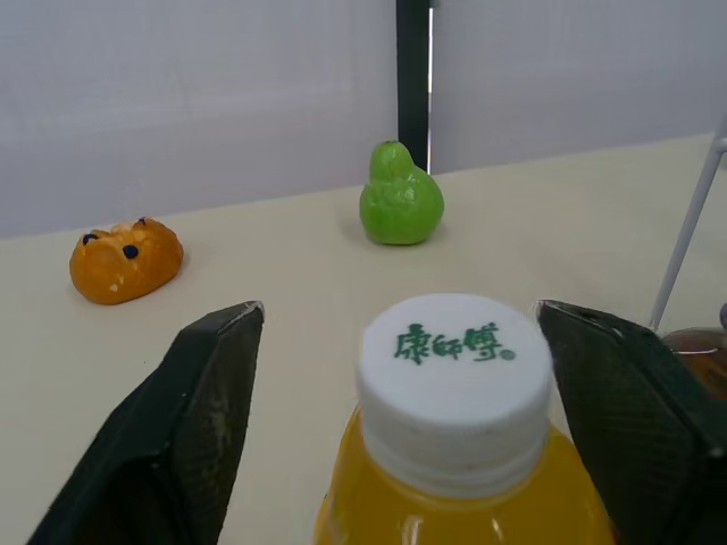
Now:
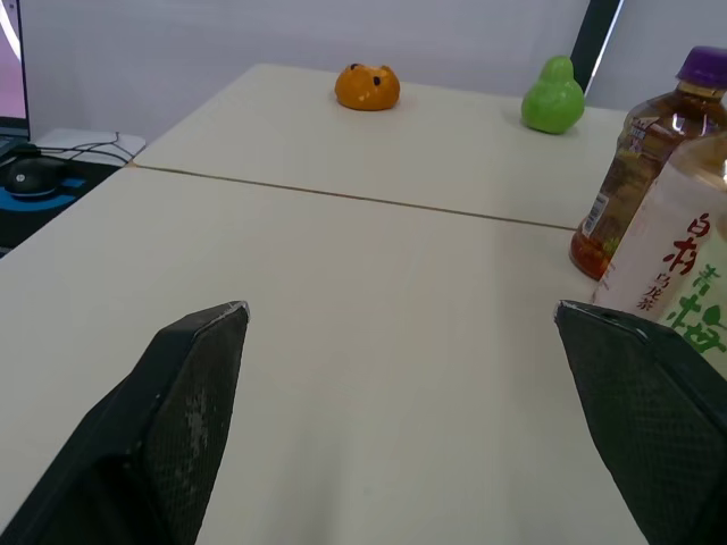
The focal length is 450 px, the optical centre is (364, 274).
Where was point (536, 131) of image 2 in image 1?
[392, 246]
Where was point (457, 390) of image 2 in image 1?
out of view
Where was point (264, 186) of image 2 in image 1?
out of view
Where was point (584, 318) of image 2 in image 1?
on the gripper
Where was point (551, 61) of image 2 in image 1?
[379, 151]
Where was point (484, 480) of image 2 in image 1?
out of view
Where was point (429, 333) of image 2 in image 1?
out of view
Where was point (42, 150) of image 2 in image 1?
out of view
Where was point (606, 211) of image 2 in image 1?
out of view
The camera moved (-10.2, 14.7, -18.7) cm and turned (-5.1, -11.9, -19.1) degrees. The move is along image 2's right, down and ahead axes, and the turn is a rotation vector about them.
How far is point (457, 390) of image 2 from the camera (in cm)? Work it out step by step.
Match in image 1: out of view, so can't triangulate
Depth by eye ≈ 23.1 cm
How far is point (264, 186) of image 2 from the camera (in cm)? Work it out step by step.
Match in image 1: out of view, so can't triangulate
Depth by eye ≈ 38.6 cm
